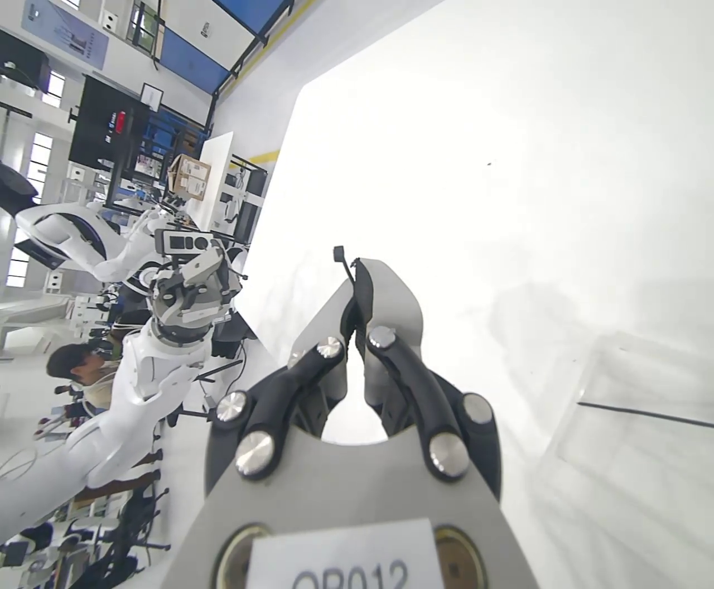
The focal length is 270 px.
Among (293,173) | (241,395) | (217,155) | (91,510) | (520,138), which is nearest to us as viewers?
(241,395)

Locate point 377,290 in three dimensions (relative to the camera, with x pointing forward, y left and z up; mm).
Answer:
(100, -7, -4)

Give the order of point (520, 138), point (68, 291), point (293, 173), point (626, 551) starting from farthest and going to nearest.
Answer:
point (68, 291) > point (293, 173) > point (520, 138) > point (626, 551)

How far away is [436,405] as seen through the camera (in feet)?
0.217

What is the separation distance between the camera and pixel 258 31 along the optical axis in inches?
113.40

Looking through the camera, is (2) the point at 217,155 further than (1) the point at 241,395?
Yes

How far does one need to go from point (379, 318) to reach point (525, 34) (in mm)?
327

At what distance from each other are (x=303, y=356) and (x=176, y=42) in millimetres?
5018

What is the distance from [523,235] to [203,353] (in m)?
0.443

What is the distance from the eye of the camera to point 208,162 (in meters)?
1.617

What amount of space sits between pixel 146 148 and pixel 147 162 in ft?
0.595

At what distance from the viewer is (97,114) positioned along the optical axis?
309.5 cm

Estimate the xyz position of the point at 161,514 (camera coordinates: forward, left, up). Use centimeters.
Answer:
(324.8, 264.1, -309.5)

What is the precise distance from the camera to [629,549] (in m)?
0.144

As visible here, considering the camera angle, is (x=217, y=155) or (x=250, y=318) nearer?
(x=250, y=318)

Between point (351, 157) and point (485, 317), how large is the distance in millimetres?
326

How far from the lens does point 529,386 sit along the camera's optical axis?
19.3 centimetres

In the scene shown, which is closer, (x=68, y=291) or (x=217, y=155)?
(x=217, y=155)

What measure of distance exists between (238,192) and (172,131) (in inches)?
140.58

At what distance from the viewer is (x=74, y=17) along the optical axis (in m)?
2.931

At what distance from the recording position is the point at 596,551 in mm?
152

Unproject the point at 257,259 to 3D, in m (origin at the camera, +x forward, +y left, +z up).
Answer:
(0.608, 0.249, 0.051)

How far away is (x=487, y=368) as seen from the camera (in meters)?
0.215
